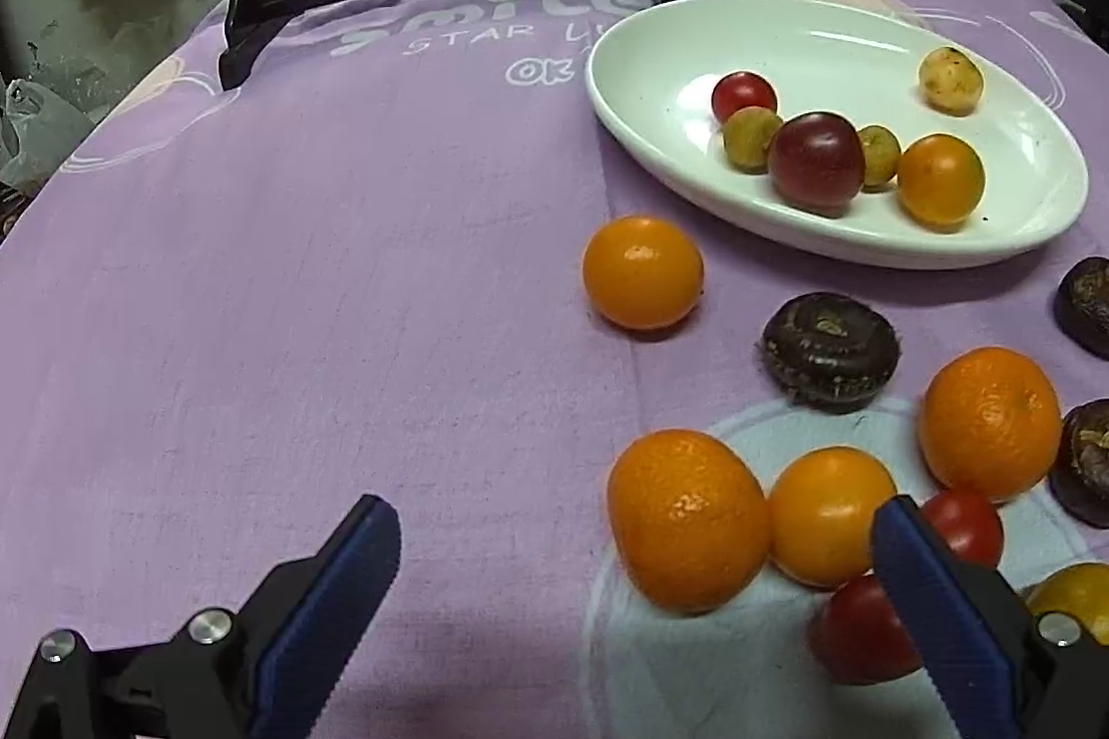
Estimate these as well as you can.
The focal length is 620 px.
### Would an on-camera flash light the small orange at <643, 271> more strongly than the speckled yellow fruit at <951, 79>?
yes

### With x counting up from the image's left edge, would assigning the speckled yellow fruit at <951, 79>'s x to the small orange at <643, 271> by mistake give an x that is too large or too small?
too large

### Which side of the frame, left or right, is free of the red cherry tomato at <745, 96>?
left

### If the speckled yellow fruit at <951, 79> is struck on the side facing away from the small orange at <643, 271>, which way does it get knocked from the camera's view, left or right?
left

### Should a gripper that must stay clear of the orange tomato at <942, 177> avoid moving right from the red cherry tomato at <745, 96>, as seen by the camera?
yes

